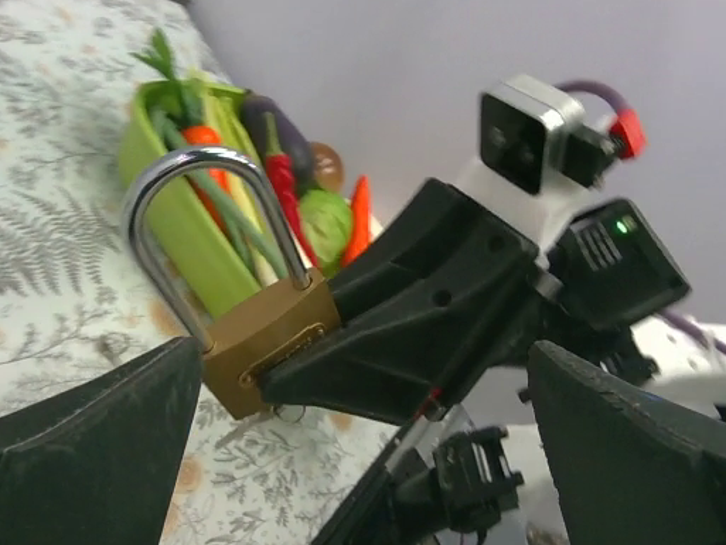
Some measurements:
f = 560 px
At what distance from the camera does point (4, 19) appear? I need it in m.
0.543 m.

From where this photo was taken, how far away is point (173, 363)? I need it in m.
0.130 m.

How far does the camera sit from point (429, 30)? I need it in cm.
77.4 cm.

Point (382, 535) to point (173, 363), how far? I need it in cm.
48.8 cm.

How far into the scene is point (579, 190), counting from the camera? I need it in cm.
25.0 cm.

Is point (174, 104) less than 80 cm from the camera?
Yep.

